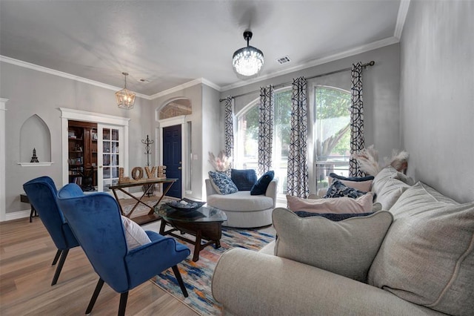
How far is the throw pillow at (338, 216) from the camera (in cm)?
90.5
